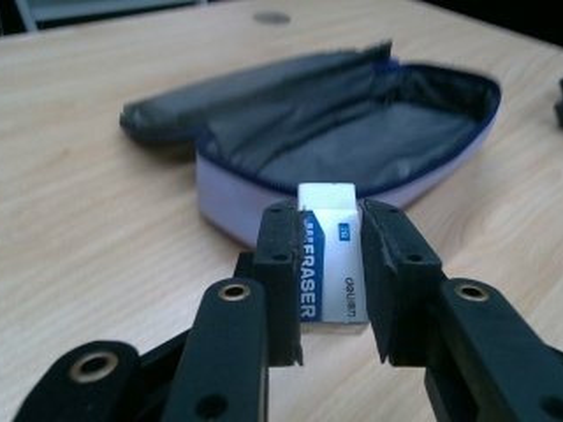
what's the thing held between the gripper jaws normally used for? rubbing out pencil marks
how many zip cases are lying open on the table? one
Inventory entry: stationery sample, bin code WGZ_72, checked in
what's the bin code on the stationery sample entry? WGZ_72
Say the depth of the point at (199, 327). Use inches. Answer in JSON. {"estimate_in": 2.4}
Report the depth value at the point at (384, 115). Use inches. Answer in JSON. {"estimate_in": 12.2}
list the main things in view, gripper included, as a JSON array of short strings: ["eraser", "open pencil case", "wooden table", "black gripper"]
